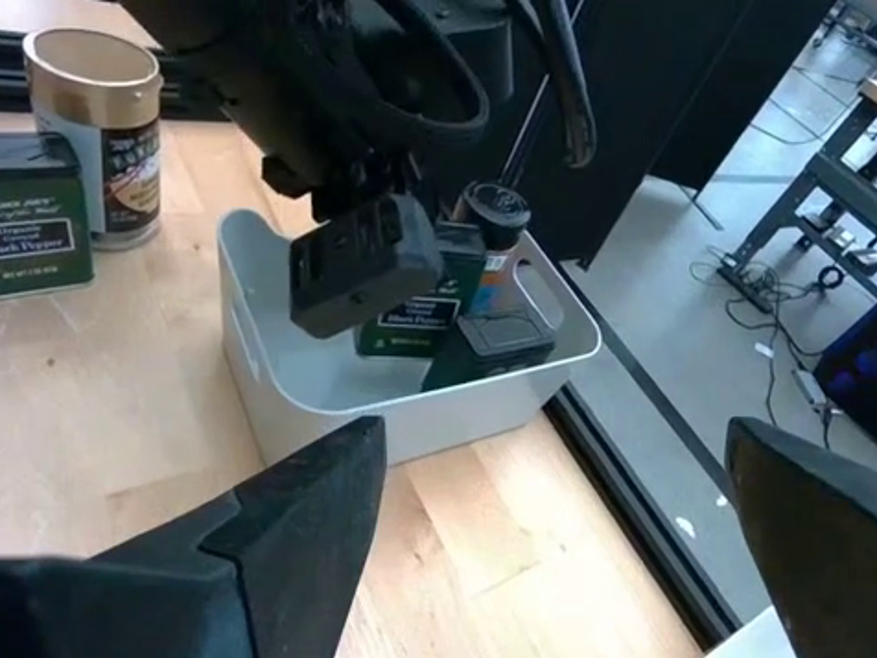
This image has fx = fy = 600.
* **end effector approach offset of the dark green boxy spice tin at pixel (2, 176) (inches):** 7
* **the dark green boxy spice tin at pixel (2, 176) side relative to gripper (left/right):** left
